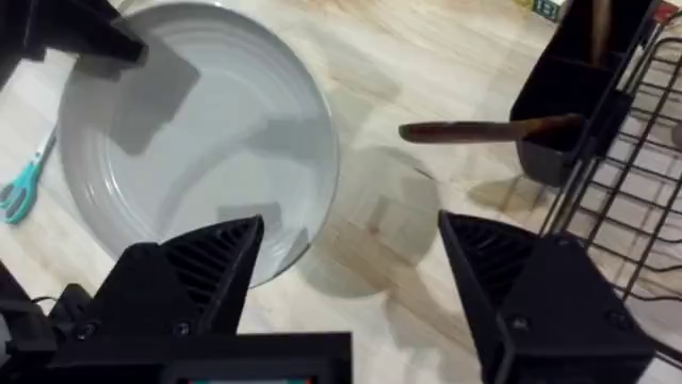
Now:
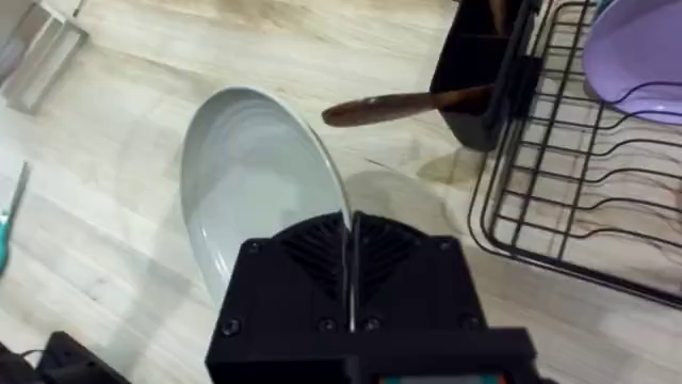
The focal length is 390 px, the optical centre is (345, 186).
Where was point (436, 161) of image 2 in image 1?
[491, 184]
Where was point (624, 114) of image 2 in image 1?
out of view
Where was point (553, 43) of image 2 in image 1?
[645, 79]
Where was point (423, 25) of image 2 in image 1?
[500, 34]
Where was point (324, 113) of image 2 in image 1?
[403, 127]
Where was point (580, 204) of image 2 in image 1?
[647, 262]
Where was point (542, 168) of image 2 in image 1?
[610, 214]
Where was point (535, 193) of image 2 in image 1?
[597, 240]
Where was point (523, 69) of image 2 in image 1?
[613, 106]
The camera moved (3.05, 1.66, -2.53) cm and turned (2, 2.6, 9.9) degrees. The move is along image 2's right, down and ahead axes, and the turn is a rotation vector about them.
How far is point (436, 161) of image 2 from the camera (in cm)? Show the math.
Match in image 1: (491, 184)
Lens distortion: small
Without the rotation = (491, 184) rotated by (-2, -2.6, -9.9) degrees = (470, 174)
Disparity in x = 470 - 436 = 34 px
Pixels from centre = 470 - 345 = 125 px
Depth = (focal length * move right - pixels from centre * move ahead) / disparity = (390 * 3.05 - 125 * (-2.53)) / 34 = (1189.5 - (-316.25)) / 34 = 1505.75 / 34 = 44.3 cm
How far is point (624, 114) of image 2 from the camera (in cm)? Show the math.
Match in image 1: out of view, so can't triangulate
Depth: about 38.9 cm
